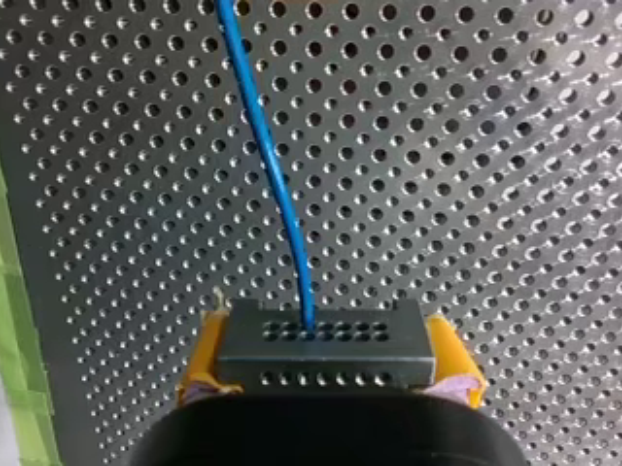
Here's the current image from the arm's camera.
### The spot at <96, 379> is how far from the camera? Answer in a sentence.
Measured from the camera, the spot at <96, 379> is 19.1 inches away.

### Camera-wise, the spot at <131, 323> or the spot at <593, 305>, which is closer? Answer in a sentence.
Between the spot at <131, 323> and the spot at <593, 305>, the one more in the foreground is the spot at <593, 305>.

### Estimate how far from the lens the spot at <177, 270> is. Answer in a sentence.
From the viewpoint of this photo, the spot at <177, 270> is 16.5 inches away.

